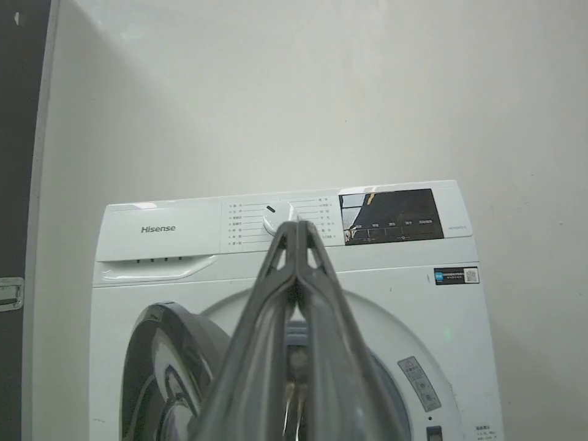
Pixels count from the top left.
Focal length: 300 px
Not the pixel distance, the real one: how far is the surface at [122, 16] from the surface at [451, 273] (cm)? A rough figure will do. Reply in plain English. A string stretched from the surface at [122, 16] to the surface at [451, 273] would measure 146 centimetres.
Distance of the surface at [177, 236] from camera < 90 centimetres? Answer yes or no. yes
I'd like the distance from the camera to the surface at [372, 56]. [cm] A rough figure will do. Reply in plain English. From the viewpoint of this photo, the surface at [372, 56] is 109 centimetres away.
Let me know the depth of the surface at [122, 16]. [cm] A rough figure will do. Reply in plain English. From where the picture was taken, the surface at [122, 16] is about 115 centimetres away.
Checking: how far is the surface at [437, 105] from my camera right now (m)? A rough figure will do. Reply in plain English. Relative to the camera, the surface at [437, 105] sits at a depth of 1.05 metres.
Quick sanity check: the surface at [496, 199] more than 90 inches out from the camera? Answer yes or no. no
